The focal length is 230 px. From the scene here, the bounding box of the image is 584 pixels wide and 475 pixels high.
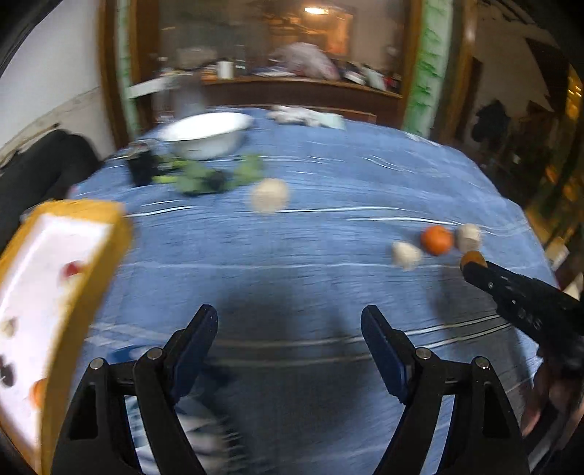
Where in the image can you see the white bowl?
(206, 135)

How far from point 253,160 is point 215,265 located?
180 millimetres

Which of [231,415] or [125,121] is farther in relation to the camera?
[125,121]

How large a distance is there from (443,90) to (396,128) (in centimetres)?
36.4

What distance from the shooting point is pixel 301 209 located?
0.811 ft

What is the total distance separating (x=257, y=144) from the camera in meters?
0.37

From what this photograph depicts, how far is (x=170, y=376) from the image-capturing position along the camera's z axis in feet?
0.20

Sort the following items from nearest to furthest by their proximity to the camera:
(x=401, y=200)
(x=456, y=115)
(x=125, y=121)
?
1. (x=401, y=200)
2. (x=456, y=115)
3. (x=125, y=121)

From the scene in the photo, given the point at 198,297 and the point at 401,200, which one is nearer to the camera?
the point at 198,297

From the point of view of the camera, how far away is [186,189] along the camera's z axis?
248 millimetres

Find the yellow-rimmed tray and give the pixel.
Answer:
(91, 256)

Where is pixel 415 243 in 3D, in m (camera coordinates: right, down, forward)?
(0.140, -0.004, 0.224)

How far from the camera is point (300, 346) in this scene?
0.488ft

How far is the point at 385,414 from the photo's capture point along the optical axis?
0.11 meters

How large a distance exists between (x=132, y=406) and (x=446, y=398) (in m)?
0.24

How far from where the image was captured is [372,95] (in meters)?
0.68

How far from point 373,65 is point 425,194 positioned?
0.82 metres

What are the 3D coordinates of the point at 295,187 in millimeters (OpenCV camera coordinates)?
(7, -75, 276)

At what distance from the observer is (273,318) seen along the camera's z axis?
163mm
